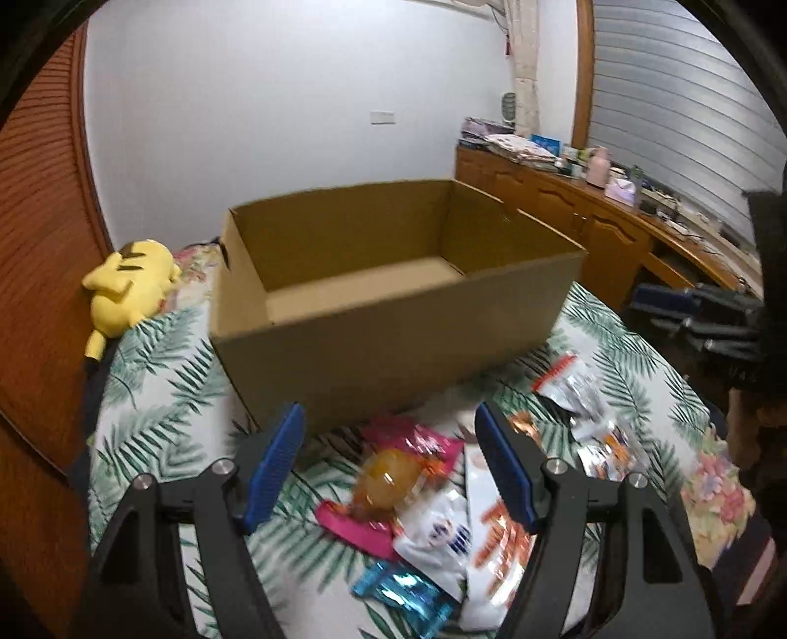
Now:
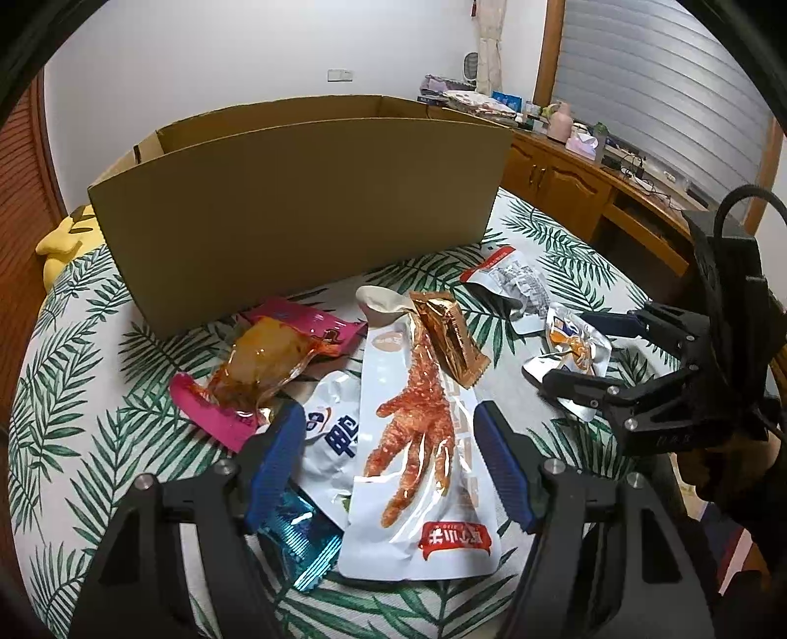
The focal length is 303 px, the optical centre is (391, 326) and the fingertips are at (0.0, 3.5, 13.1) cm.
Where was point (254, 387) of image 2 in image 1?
[392, 511]
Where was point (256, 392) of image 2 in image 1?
[393, 514]
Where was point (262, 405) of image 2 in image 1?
[395, 520]
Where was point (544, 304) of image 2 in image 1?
[598, 411]
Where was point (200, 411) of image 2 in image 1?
[340, 525]
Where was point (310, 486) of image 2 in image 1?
[433, 574]
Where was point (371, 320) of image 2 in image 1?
[467, 438]
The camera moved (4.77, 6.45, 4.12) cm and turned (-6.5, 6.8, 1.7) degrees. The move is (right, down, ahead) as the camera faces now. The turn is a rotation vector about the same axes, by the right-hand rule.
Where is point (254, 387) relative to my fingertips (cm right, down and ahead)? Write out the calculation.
Match in image 1: (392, 511)
Lens distortion: too large to triangulate
Estimated depth ≈ 13.3 cm
Right of the camera ≈ -6.6 cm
Down from the camera ≈ 2.9 cm
Offset = (right, down, depth) − fingertips = (-6.6, 2.9, 13.3) − (0.0, 3.5, 13.1) = (-6.6, -0.6, 0.2) cm
Between the fingers? no
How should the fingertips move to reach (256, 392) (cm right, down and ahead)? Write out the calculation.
Match in image 1: (393, 514)
Lens distortion: too large to triangulate
Estimated depth ≈ 13.3 cm
Right of the camera ≈ -6.5 cm
Down from the camera ≈ 3.1 cm
Offset = (right, down, depth) − fingertips = (-6.5, 3.1, 13.3) − (0.0, 3.5, 13.1) = (-6.5, -0.4, 0.2) cm
Between the fingers? no
